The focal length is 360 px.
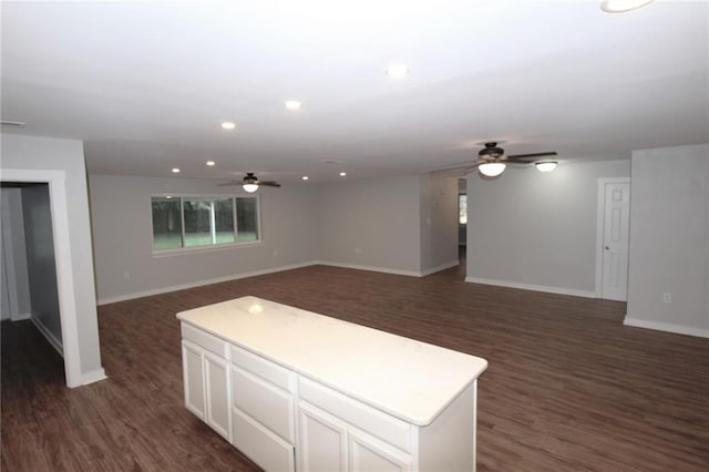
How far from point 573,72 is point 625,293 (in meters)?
5.54

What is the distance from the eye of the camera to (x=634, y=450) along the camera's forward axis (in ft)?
8.08

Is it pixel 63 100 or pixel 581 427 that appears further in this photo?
pixel 581 427

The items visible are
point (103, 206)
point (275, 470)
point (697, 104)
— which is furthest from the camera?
point (103, 206)

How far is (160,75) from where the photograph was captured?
187 cm

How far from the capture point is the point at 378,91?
7.11ft

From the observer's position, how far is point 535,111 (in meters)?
2.70

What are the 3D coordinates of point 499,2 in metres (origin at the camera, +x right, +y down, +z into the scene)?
(0.50, -0.81, 1.26)

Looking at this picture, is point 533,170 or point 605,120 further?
point 533,170

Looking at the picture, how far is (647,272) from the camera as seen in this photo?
4.81 metres

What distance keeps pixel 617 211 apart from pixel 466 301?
2864 millimetres

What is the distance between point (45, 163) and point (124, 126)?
98 centimetres

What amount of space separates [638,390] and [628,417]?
1.81 ft

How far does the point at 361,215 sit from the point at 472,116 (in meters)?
6.38

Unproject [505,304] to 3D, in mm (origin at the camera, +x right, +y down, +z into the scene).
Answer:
(2489, 1121, 5992)

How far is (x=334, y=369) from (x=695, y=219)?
5082 mm

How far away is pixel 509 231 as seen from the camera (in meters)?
7.12

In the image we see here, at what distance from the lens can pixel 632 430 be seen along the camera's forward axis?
2674 millimetres

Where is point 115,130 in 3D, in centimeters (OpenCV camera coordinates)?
(-203, -90, 309)

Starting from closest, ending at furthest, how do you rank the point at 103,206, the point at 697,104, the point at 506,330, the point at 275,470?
the point at 275,470
the point at 697,104
the point at 506,330
the point at 103,206

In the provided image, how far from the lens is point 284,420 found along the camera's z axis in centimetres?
209

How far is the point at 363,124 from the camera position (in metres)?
3.02
